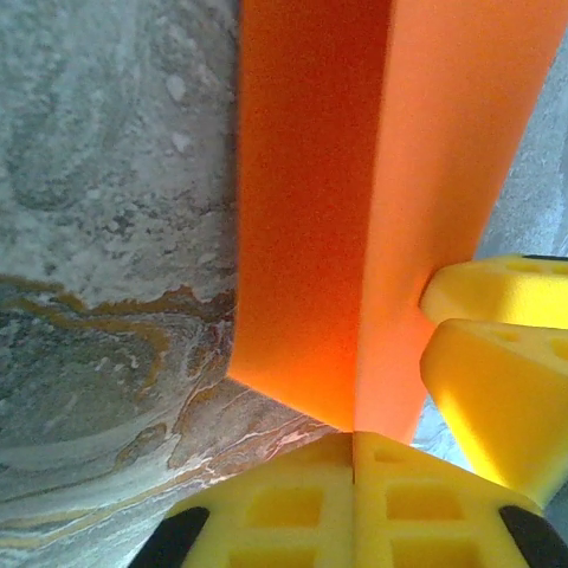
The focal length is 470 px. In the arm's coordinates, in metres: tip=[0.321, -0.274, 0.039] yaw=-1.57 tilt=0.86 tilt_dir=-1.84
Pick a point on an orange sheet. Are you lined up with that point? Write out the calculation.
Orange sheet: pixel (342, 156)
Going straight down, the gripper lands at: (272, 395)
Gap right in the picture ≈ 0.012 m
Gap up in the picture ≈ 0.056 m
Picture right, in the arm's axes = (cos(yaw), sin(yaw)) = (cos(-1.57), sin(-1.57)) = (0.001, -1.000)
Picture up, in the arm's axes = (-sin(yaw), cos(yaw)) = (1.000, 0.001)
Move = gap right · picture right + gap up · picture up = 0.012 · (0.001, -1.000) + 0.056 · (1.000, 0.001) = (0.056, -0.012) m
Target = tip + move = (0.321, -0.274) + (0.056, -0.012) = (0.377, -0.286) m
Length of the move = √(0.056² + (-0.012)²) = 0.057 m
Lined up (within 0.02 m)? 0.057 ≥ 0.02, so no
